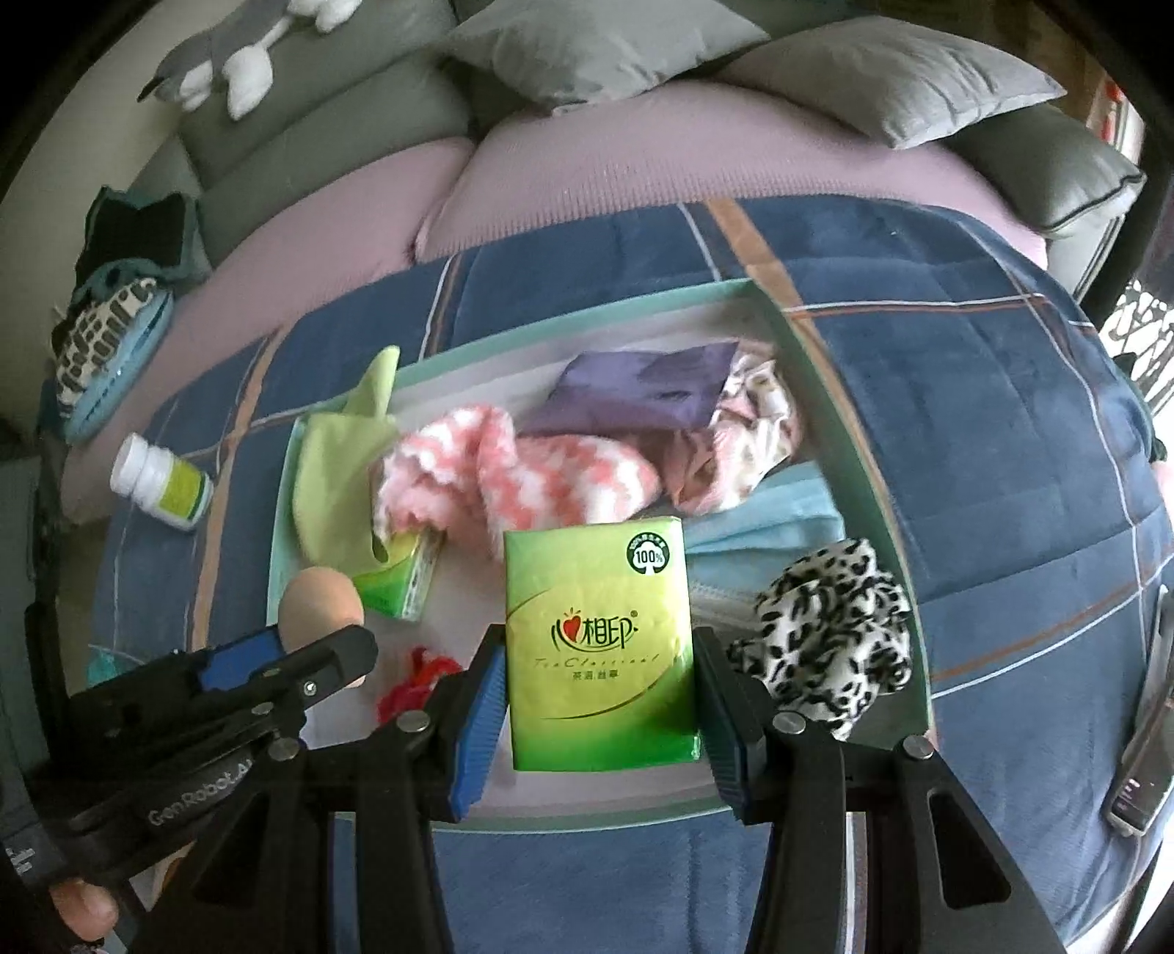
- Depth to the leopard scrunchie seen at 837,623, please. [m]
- 0.122 meters
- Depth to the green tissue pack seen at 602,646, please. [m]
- 0.102 meters
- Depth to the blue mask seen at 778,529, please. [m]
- 0.161 meters
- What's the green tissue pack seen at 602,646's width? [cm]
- 4.4 centimeters
